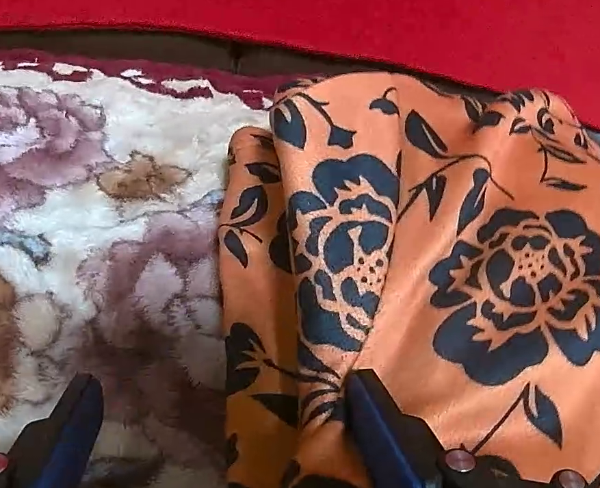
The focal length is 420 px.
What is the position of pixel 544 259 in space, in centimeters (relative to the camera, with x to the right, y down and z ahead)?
(8.1, 0.4, 12.2)

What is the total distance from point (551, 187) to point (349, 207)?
8.3 cm

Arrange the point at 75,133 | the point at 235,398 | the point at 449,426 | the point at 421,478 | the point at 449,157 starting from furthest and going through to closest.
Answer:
1. the point at 75,133
2. the point at 449,157
3. the point at 235,398
4. the point at 449,426
5. the point at 421,478

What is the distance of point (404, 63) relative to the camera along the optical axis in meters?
0.365

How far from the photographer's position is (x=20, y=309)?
137 mm

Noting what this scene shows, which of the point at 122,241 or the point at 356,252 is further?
the point at 122,241

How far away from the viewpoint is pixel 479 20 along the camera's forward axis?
1.200ft

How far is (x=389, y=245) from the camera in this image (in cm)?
13.1

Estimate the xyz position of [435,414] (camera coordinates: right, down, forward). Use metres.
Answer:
(0.036, 0.042, 0.098)

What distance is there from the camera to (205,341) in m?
0.156

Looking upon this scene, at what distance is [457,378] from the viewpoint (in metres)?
0.104

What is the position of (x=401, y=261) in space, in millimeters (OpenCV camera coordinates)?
(32, 5, 128)

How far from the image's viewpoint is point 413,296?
124 millimetres

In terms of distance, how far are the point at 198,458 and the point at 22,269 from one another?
4.22 inches

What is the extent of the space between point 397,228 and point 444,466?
79 millimetres

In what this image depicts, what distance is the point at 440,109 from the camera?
0.538 feet

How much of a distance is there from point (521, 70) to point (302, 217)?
39.5 centimetres

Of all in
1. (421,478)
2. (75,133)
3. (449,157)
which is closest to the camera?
(421,478)

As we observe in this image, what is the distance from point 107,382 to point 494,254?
14.0 cm

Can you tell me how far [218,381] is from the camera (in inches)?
5.71

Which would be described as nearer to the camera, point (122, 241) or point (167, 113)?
point (122, 241)

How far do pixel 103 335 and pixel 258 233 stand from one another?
0.234ft

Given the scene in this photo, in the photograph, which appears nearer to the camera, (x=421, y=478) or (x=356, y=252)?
(x=421, y=478)
